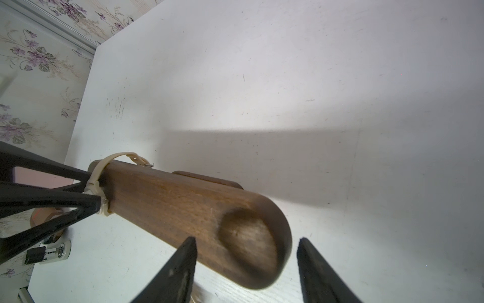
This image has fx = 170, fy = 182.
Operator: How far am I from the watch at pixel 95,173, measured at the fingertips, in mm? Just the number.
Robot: 178
